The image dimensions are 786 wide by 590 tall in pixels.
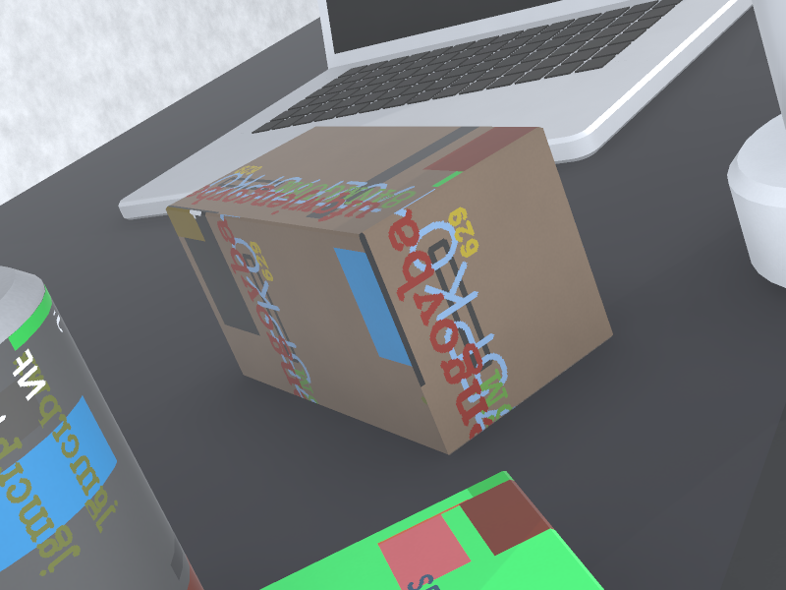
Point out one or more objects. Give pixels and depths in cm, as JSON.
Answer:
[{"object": "box", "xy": [399, 273], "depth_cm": 32.8}]

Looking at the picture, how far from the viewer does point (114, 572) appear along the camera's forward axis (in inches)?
9.52

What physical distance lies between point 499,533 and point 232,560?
0.11 meters

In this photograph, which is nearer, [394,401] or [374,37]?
[394,401]

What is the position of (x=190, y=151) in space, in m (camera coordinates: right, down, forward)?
(-0.146, -0.103, 0.875)

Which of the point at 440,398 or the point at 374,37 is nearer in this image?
the point at 440,398

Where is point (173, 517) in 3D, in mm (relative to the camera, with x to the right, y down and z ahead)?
(-67, 68, 373)

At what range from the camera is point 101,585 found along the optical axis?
23.9cm

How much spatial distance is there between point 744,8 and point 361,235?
0.41m

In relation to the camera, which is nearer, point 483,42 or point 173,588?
point 173,588

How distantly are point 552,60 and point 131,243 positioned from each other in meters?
0.26

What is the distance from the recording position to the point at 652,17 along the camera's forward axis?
0.67 metres

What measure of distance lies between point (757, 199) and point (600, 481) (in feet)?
0.32

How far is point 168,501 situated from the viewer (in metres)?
0.39

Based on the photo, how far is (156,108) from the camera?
11.634 ft

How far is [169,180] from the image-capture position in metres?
0.76

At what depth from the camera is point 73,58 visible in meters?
3.27

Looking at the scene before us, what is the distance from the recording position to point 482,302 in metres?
0.34
